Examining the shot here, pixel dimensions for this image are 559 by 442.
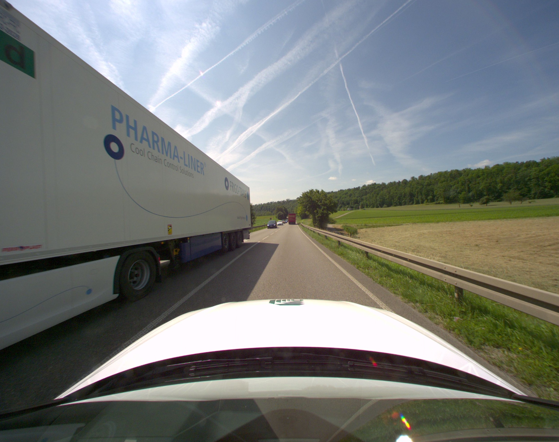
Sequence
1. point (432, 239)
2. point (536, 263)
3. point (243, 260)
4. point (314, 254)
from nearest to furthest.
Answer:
point (243, 260), point (314, 254), point (536, 263), point (432, 239)

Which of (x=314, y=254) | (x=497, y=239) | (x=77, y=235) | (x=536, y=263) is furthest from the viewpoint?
(x=497, y=239)

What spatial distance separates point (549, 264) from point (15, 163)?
2857 cm

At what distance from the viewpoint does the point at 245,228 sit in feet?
45.4

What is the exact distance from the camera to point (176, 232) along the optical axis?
558cm

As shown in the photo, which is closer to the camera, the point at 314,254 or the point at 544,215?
the point at 314,254

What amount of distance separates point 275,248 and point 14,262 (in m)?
9.51

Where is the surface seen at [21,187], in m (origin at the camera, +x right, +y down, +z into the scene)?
(-3.04, -0.37, 2.42)

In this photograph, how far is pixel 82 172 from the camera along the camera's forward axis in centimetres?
313

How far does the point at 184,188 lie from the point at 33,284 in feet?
13.0

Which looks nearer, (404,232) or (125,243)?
(125,243)

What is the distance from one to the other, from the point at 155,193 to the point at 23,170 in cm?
228

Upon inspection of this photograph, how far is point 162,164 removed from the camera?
5136 mm

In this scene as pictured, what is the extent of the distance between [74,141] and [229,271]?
4457 mm

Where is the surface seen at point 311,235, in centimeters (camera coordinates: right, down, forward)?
(268, 152, 1985)

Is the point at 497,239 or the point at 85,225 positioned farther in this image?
the point at 497,239

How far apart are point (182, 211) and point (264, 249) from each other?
594 centimetres

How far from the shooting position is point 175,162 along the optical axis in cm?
571

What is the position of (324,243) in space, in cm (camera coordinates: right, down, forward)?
(261, 152, 1334)

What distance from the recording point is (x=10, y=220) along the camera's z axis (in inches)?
93.1

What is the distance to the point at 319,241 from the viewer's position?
48.3 ft

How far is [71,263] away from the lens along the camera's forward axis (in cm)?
333

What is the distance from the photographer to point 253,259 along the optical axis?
8199 mm
